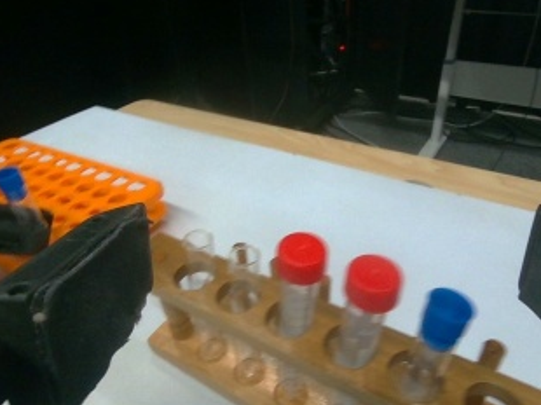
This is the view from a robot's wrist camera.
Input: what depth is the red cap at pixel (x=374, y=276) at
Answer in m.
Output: It's about 0.137 m away.
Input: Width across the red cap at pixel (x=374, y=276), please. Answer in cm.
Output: It measures about 1.9 cm.
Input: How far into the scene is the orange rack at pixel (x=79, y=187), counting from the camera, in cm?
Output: About 35.6 cm from the camera.
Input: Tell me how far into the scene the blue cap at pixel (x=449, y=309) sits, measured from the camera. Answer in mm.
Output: Roughly 131 mm.
